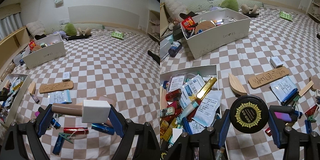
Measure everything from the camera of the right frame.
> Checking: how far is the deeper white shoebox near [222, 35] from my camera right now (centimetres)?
33.3 centimetres.
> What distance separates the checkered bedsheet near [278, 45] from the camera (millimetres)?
420 millimetres.
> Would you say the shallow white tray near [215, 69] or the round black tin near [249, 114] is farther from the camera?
The shallow white tray.
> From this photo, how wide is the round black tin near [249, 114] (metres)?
0.047 metres.
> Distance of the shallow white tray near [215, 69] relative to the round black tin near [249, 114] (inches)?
8.9 inches.
